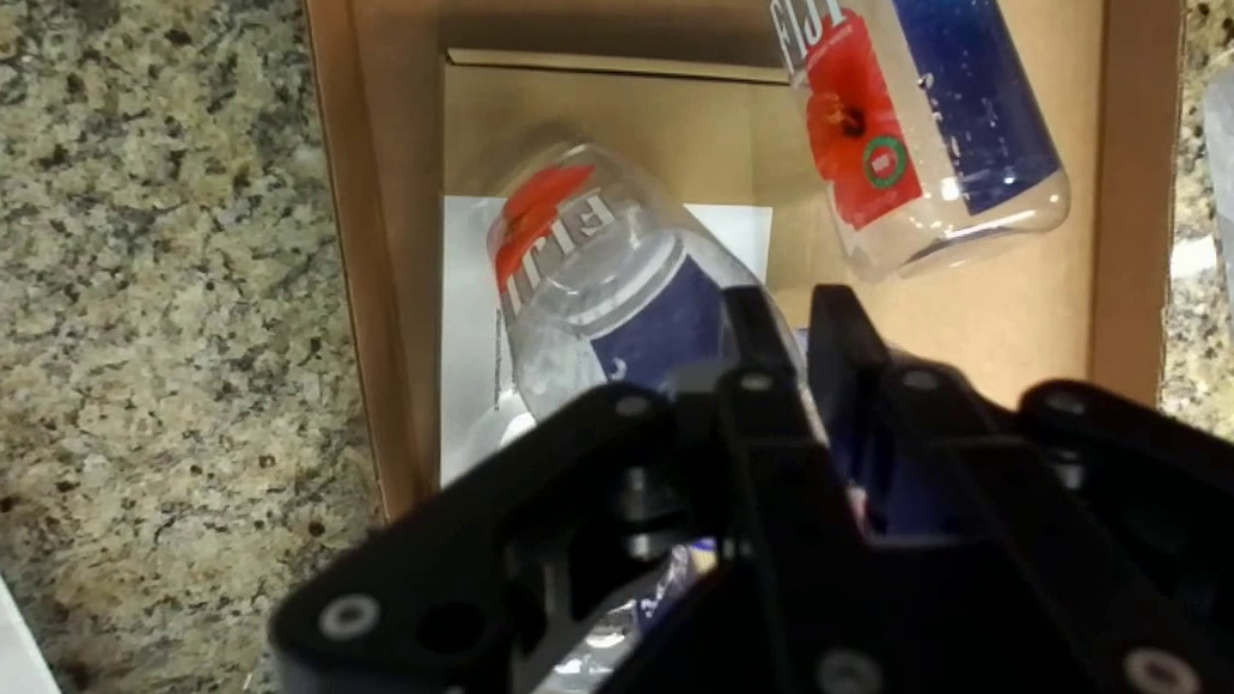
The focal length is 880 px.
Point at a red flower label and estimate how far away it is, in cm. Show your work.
Location: (859, 150)
Opposite edges: (821, 36), (881, 214)
Span in the image = sqrt((881 - 821)^2 + (214 - 36)^2) = 188 px
Real span ≈ 6.2 cm
Depth = focal length * real span / span in the image = 880 * 6.2 / 188 = 29.0 cm
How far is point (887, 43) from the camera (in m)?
0.271
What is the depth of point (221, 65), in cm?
32.9
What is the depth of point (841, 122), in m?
0.283
